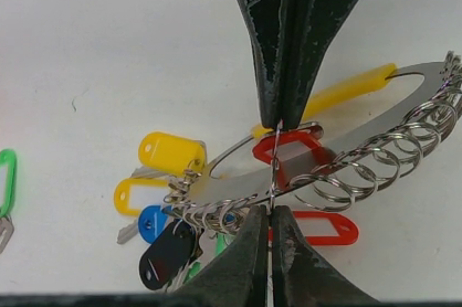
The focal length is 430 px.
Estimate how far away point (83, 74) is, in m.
0.294
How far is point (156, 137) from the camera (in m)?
0.256
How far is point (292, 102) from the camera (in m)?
0.125
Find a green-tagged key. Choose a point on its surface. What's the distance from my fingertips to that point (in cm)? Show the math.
Where the fingertips would meet: at (270, 215), depth ≈ 14.9 cm
Green-tagged key: at (3, 166), depth ≈ 30.0 cm
Forward = object depth − fingertip depth = 30.0 − 14.9 = 15.1 cm
Right of the fingertips ≈ -19.0 cm
Down from the fingertips ≈ -1.4 cm
Straight-line distance = √(forward² + right² + down²) = √(15.1² + (-19.0)² + (-1.4)²) = 24.3 cm
